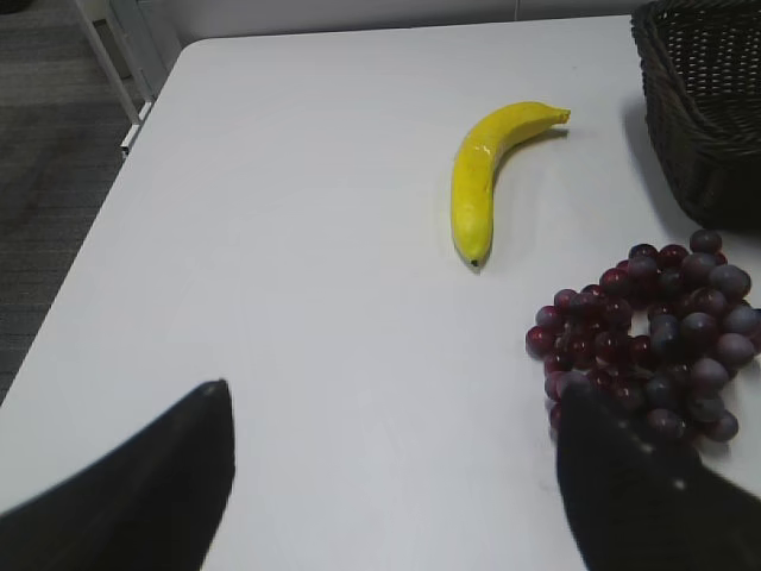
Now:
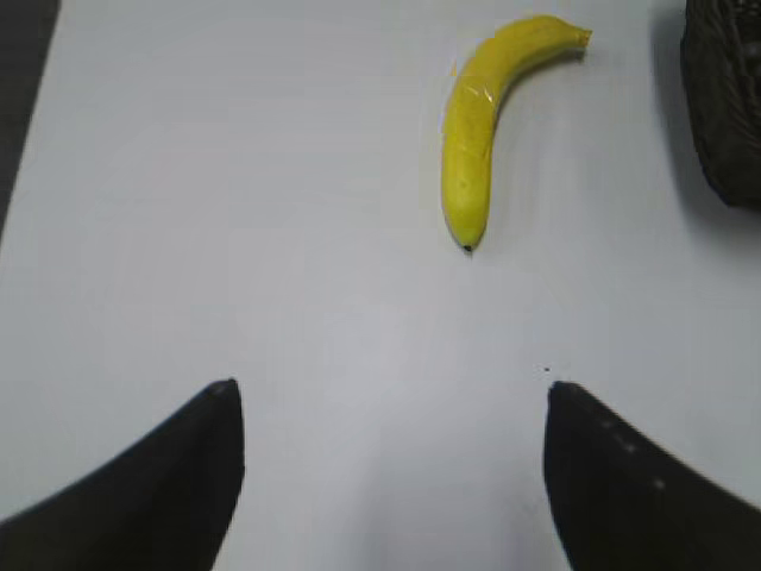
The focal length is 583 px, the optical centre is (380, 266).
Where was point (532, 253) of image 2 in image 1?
[534, 271]
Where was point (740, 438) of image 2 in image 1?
[755, 419]
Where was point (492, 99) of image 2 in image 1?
[490, 153]
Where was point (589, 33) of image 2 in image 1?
[567, 112]
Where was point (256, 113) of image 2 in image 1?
[293, 177]
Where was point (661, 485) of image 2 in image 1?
on the gripper
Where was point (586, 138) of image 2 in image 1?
[575, 187]
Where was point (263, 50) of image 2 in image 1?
[302, 137]
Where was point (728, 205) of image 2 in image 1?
[708, 231]
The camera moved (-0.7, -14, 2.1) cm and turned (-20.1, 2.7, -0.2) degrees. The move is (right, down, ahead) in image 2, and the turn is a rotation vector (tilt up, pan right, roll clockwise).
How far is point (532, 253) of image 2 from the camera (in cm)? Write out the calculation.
Same point in image 1: (534, 271)
Lens distortion: small
Without the rotation = (534, 271) rotated by (20.1, -2.7, 0.2) degrees = (513, 60)
Parallax in y = 60 - 253 = -193 px
Pixels from centre = 60 - 266 = -206 px
Depth = (focal length · move down - pixels from centre · move ahead) / parallax = (583 · (-14) - (-206) · 2.1) / (-193) = (-8162 - (-432.6)) / (-193) = -7729.4 / (-193) = 40.0 cm
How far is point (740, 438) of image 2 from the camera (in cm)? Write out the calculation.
Same point in image 1: (755, 419)
Lens distortion: small
Without the rotation = (755, 419) rotated by (20.1, -2.7, 0.2) degrees = (707, 211)
Parallax in y = 211 - 438 = -227 px
Pixels from centre = 211 - 266 = -55 px
Depth = (focal length · move down - pixels from centre · move ahead) / parallax = (583 · (-14) - (-55) · 2.1) / (-227) = (-8162 - (-115.5)) / (-227) = -8046.5 / (-227) = 35.4 cm
